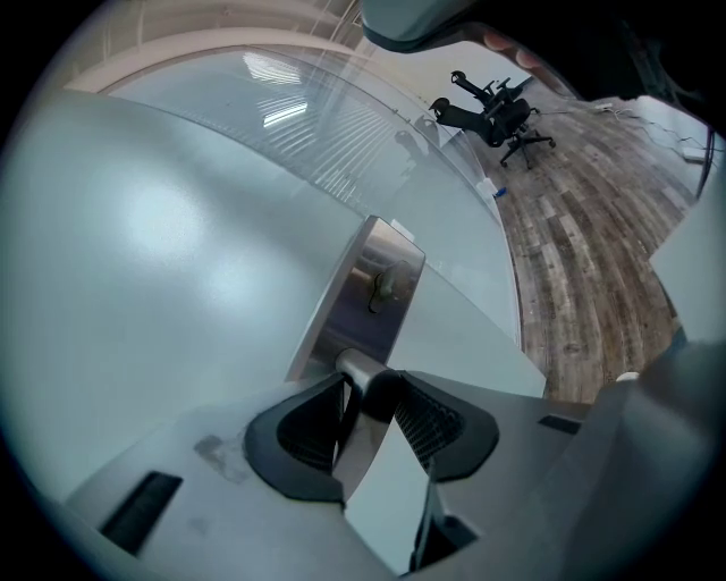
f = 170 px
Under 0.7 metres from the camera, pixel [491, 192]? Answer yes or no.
No.
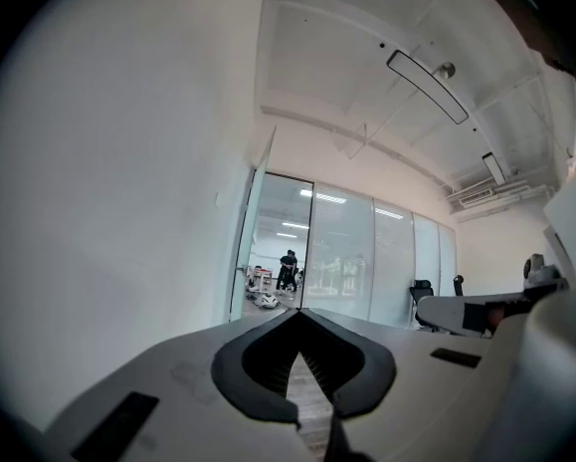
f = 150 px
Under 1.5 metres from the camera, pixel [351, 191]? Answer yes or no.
No.
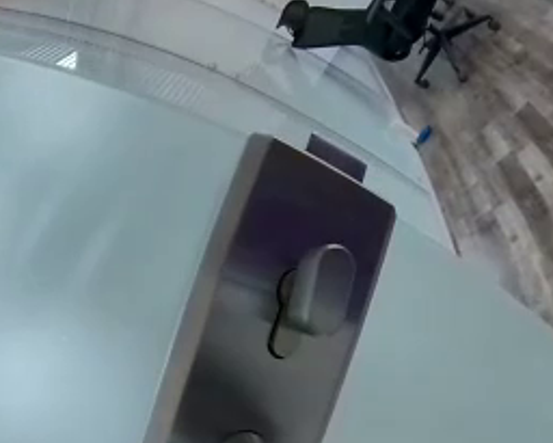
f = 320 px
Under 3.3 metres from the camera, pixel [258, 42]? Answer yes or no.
Yes.
